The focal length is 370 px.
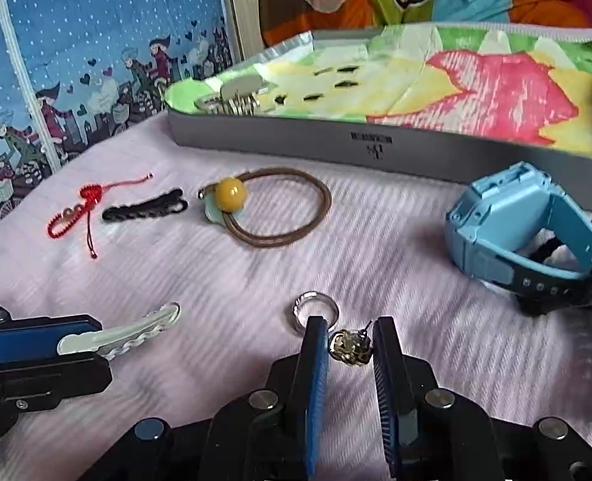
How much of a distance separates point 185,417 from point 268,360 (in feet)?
0.133

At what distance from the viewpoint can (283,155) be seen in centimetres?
23.1

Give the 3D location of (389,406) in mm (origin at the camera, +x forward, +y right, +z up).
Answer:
(76, 20, -38)

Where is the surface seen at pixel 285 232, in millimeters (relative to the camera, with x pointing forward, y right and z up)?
(187, -5, 4)

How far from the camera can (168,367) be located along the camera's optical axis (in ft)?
0.450

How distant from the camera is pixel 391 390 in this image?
80mm

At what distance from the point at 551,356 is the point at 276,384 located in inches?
3.80

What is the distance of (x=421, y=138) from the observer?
0.173 metres

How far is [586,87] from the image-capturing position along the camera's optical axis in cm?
23.7

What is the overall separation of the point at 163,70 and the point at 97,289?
0.940 meters

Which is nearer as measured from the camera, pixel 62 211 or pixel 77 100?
pixel 62 211

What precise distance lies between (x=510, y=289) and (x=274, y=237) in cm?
11.2

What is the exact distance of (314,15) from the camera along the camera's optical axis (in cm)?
115.7

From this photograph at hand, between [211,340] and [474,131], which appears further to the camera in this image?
[474,131]

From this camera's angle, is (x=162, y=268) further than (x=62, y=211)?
No

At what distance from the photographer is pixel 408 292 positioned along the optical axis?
5.80 inches

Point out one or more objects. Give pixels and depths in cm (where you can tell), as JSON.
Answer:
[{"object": "silver ring", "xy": [314, 304]}, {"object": "blue watch", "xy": [531, 237], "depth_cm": 14.2}, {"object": "small gold ear stud", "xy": [349, 347], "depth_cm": 11.2}]

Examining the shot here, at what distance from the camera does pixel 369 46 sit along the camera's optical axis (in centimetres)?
37.7
